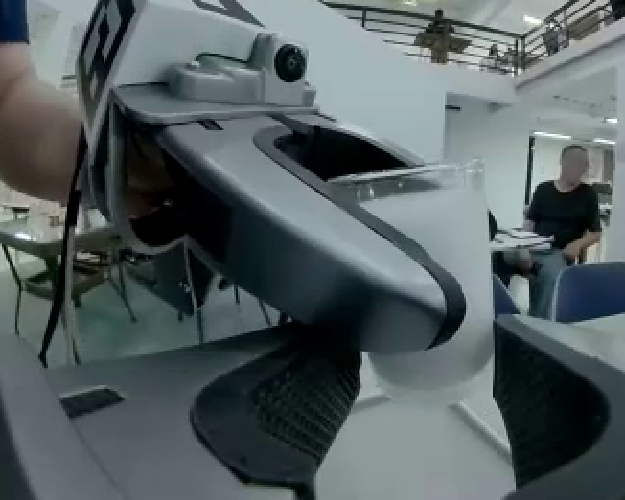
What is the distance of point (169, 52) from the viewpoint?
4.56 inches

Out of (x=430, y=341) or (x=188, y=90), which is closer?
(x=430, y=341)

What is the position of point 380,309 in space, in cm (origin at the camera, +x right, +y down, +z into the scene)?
(1.7, 1.6, 7.8)

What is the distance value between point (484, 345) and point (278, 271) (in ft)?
0.20

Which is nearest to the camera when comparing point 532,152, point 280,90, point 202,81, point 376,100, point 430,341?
point 430,341

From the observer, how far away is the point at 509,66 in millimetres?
3455

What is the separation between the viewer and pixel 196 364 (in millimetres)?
57

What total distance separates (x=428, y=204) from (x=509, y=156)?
5693 millimetres

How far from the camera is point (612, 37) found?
4.221 feet

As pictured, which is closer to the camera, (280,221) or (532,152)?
(280,221)

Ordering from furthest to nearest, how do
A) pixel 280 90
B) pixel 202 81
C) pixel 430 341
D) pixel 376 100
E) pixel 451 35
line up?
pixel 451 35 → pixel 376 100 → pixel 280 90 → pixel 202 81 → pixel 430 341

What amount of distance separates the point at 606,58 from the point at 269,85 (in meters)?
3.79

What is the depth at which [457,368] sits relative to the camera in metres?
0.07

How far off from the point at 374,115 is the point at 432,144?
73.9 centimetres

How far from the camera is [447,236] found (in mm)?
90

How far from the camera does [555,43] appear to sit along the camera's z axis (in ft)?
8.07

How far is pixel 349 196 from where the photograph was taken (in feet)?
0.31

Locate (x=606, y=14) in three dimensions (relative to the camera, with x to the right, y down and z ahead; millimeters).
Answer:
(3228, -2651, 1413)

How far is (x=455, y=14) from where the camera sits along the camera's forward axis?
443.6 centimetres

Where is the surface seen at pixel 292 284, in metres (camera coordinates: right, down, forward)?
(-0.006, 0.010, 0.089)

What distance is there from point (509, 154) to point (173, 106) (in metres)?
5.73

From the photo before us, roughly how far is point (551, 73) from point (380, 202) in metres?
4.60

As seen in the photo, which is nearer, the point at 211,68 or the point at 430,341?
the point at 430,341
